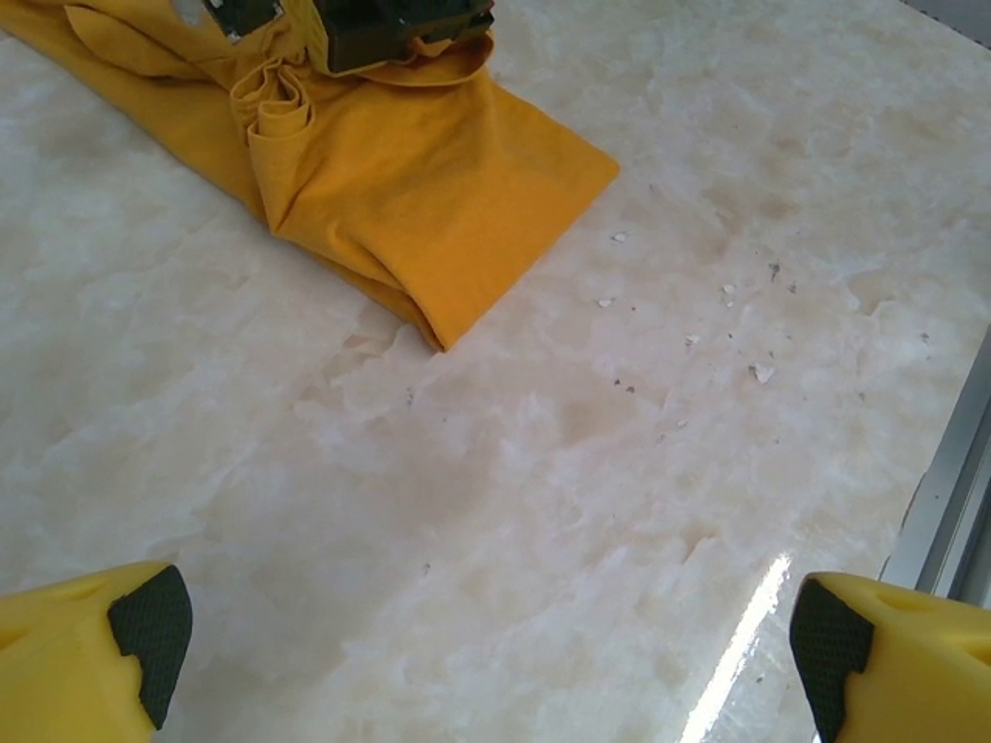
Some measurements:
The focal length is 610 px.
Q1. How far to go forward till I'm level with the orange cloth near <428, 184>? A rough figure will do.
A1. 11 in

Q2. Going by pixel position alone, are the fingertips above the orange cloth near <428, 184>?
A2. No

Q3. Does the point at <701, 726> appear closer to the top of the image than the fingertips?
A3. No

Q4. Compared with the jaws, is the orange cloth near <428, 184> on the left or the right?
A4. Left

